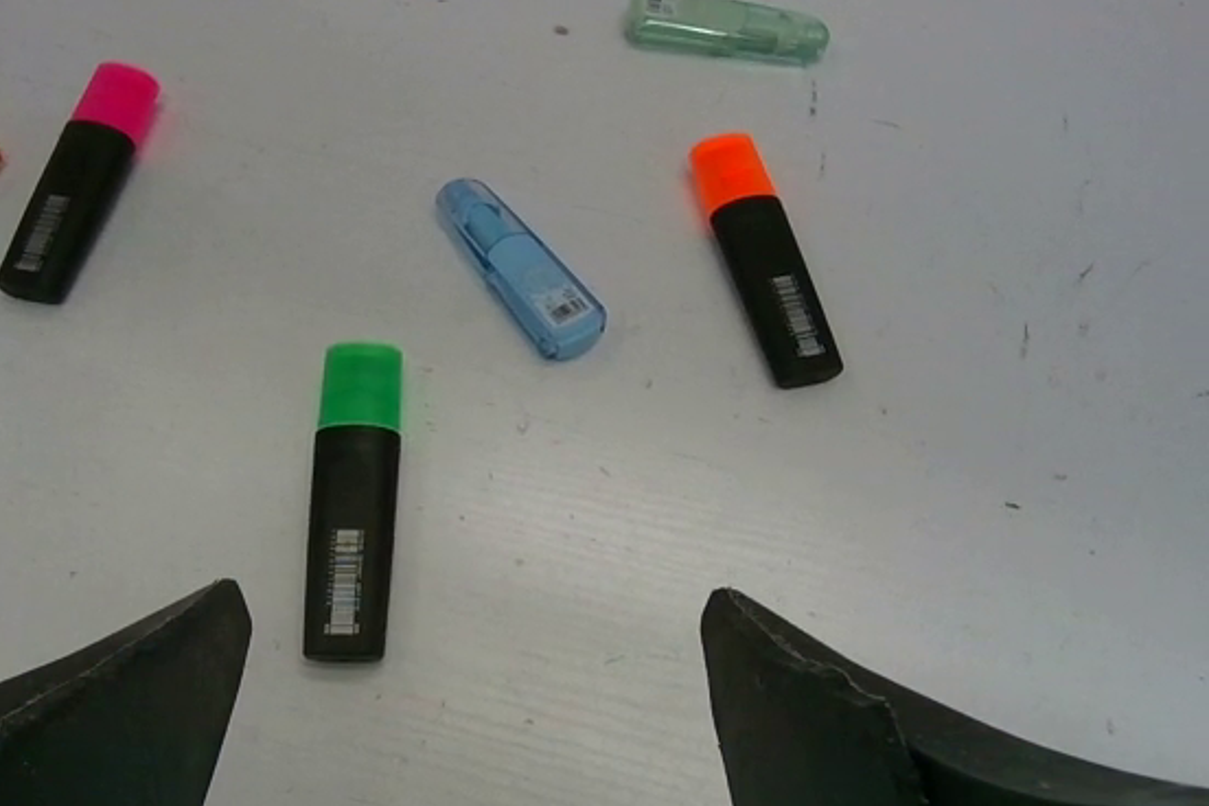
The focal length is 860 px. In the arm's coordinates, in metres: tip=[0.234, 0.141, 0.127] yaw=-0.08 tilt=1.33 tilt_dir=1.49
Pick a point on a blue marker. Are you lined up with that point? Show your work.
Blue marker: pixel (522, 268)
Where the gripper would land if lowered vertically: (488, 737)
Error right in the image ~ 0.009 m
Error up in the image ~ 0.158 m
Image right, in the arm's axes = (cos(yaw), sin(yaw)) = (cos(-0.08), sin(-0.08)) = (0.997, -0.080)
Image up, in the arm's axes = (-sin(yaw), cos(yaw)) = (0.080, 0.997)
Move = error right * image right + error up * image up = 0.009 * (0.997, -0.080) + 0.158 * (0.080, 0.997) = (0.022, 0.157) m
New position = tip + move = (0.234, 0.141) + (0.022, 0.157) = (0.256, 0.298) m
Distance to move = sqrt(0.022**2 + 0.157**2) = 0.159 m
Lined up (within 0.02 m)? 0.159 >= 0.02, so no
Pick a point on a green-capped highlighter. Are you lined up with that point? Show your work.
Green-capped highlighter: pixel (353, 502)
Where the gripper would land if lowered vertically: (488, 737)
Error right in the image ~ -0.042 m
Error up in the image ~ 0.067 m
Image right, in the arm's axes = (cos(yaw), sin(yaw)) = (cos(-0.08), sin(-0.08)) = (0.997, -0.080)
Image up, in the arm's axes = (-sin(yaw), cos(yaw)) = (0.080, 0.997)
Move = error right * image right + error up * image up = -0.042 * (0.997, -0.080) + 0.067 * (0.080, 0.997) = (-0.037, 0.070) m
New position = tip + move = (0.234, 0.141) + (-0.037, 0.070) = (0.197, 0.211) m
Distance to move = sqrt((-0.037)**2 + 0.070**2) = 0.079 m
Lined up (within 0.02 m)? 0.079 >= 0.02, so no
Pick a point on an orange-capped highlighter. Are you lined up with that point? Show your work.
Orange-capped highlighter: pixel (765, 259)
Where the gripper would land if lowered vertically: (488, 737)
Error right in the image ~ 0.096 m
Error up in the image ~ 0.163 m
Image right, in the arm's axes = (cos(yaw), sin(yaw)) = (cos(-0.08), sin(-0.08)) = (0.997, -0.080)
Image up, in the arm's axes = (-sin(yaw), cos(yaw)) = (0.080, 0.997)
Move = error right * image right + error up * image up = 0.096 * (0.997, -0.080) + 0.163 * (0.080, 0.997) = (0.109, 0.155) m
New position = tip + move = (0.234, 0.141) + (0.109, 0.155) = (0.343, 0.296) m
Distance to move = sqrt(0.109**2 + 0.155**2) = 0.189 m
Lined up (within 0.02 m)? 0.189 >= 0.02, so no
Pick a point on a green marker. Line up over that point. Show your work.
Green marker: pixel (728, 25)
Where the gripper would land if lowered vertically: (488, 737)
Error right in the image ~ 0.096 m
Error up in the image ~ 0.290 m
Image right, in the arm's axes = (cos(yaw), sin(yaw)) = (cos(-0.08), sin(-0.08)) = (0.997, -0.080)
Image up, in the arm's axes = (-sin(yaw), cos(yaw)) = (0.080, 0.997)
Move = error right * image right + error up * image up = 0.096 * (0.997, -0.080) + 0.290 * (0.080, 0.997) = (0.119, 0.281) m
New position = tip + move = (0.234, 0.141) + (0.119, 0.281) = (0.353, 0.422) m
Distance to move = sqrt(0.119**2 + 0.281**2) = 0.305 m
Lined up to begin with (within 0.02 m)? 0.305 >= 0.02, so no
